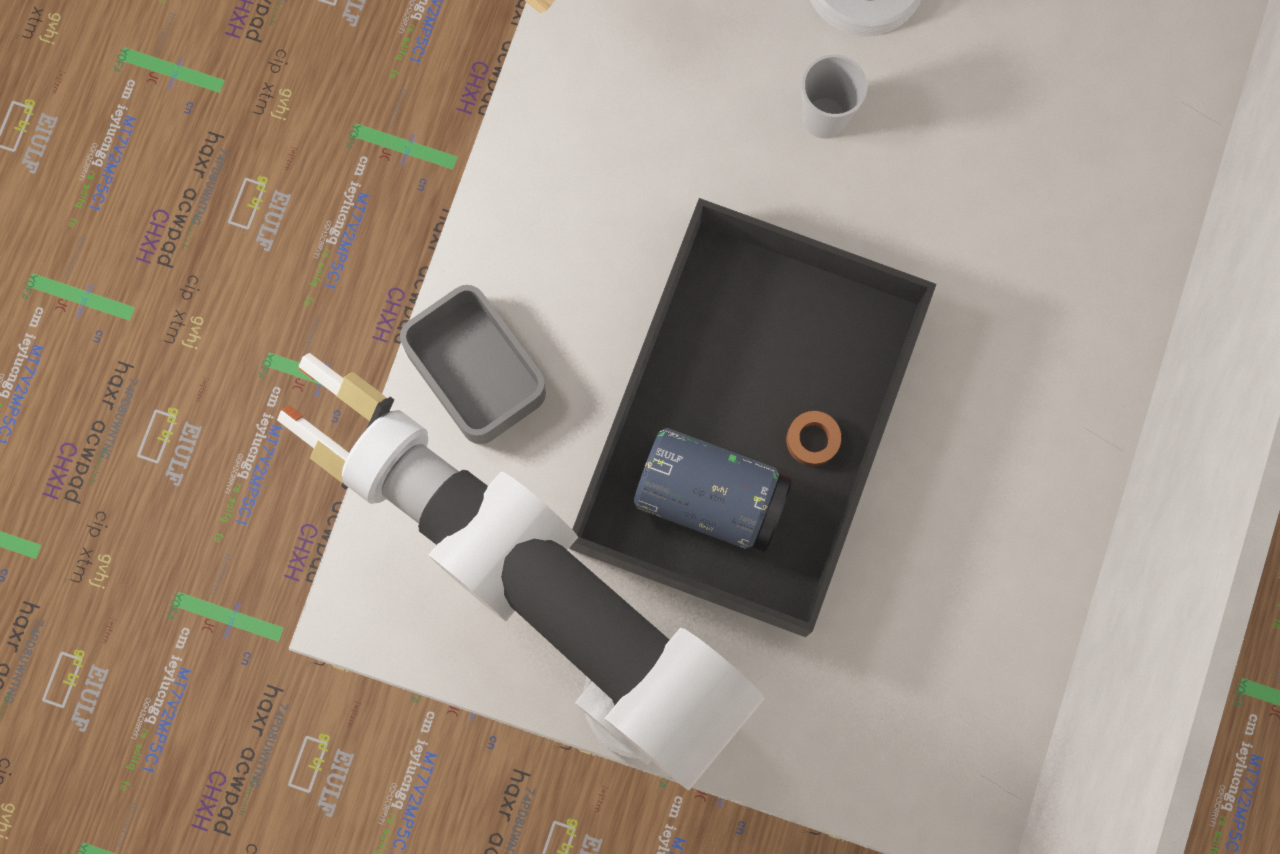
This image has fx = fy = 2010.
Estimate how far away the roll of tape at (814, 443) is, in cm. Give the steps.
True size ≈ 5.6 cm
Edge pixels: (814, 411), (814, 465)
Size in the image = 465 − 411 = 54 px
Distance = focal length × true size ÷ size in the image = 2010 × 5.6 ÷ 54 = 208.4 cm
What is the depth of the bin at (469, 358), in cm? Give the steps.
True size ≈ 15.3 cm
Edge pixels: (431, 305), (515, 422)
Size in the image = √((515 − 431)² + (422 − 305)²) = 144 px
Distance = focal length × true size ÷ size in the image = 2010 × 15.3 ÷ 144 = 213.6 cm
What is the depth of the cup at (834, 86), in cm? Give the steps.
True size ≈ 8.6 cm
Edge pixels: (834, 54), (834, 136)
Size in the image = 136 − 54 = 82 px
Distance = focal length × true size ÷ size in the image = 2010 × 8.6 ÷ 82 = 210.8 cm
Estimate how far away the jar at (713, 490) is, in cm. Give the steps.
True size ≈ 14.4 cm
Edge pixels: (645, 465), (780, 515)
Size in the image = √((780 − 645)² + (515 − 465)²) = 144 px
Distance = focal length × true size ÷ size in the image = 2010 × 14.4 ÷ 144 = 201.0 cm
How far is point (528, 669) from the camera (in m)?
2.054
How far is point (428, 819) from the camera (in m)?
2.810
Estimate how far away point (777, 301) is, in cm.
212.5
